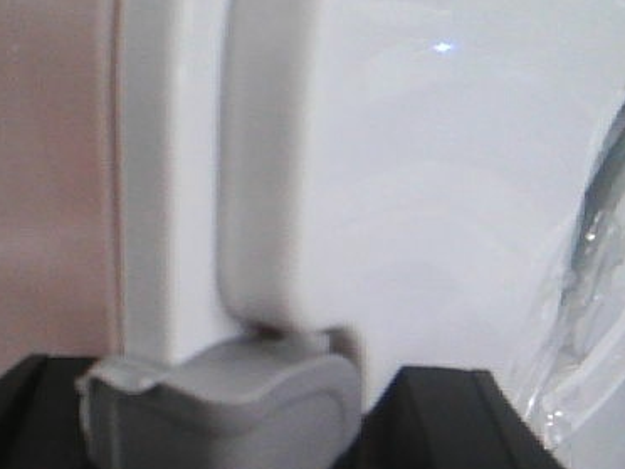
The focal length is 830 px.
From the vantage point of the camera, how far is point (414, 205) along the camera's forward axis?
118 millimetres

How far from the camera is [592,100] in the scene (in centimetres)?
16.4

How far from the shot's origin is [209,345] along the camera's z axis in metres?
0.10

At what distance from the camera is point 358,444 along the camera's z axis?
0.11 meters

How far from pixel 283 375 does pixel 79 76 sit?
40 mm

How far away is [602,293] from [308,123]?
0.501 ft

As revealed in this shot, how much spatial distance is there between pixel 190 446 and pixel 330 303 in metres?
0.03

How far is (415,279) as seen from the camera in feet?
0.41

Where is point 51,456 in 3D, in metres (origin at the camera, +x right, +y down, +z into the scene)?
(-0.030, 0.026, 0.093)

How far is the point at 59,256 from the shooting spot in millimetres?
104

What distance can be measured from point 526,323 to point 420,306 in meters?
0.06

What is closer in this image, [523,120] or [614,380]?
[523,120]

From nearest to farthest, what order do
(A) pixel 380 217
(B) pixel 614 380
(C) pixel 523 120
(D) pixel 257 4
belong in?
1. (D) pixel 257 4
2. (A) pixel 380 217
3. (C) pixel 523 120
4. (B) pixel 614 380

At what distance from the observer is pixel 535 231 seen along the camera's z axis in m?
0.16

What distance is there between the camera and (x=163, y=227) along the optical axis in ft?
0.30

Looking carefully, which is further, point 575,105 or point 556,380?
point 556,380

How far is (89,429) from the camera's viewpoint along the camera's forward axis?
0.310ft

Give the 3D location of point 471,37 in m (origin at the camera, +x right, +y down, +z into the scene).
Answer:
(0.022, -0.028, 0.118)

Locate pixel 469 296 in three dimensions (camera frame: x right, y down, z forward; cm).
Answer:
(2.7, 1.1, 14.5)

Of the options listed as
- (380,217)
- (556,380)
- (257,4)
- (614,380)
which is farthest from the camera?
(614,380)

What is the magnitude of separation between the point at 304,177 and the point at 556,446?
20.9 cm

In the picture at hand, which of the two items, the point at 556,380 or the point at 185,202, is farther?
the point at 556,380

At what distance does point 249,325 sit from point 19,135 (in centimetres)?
3.7
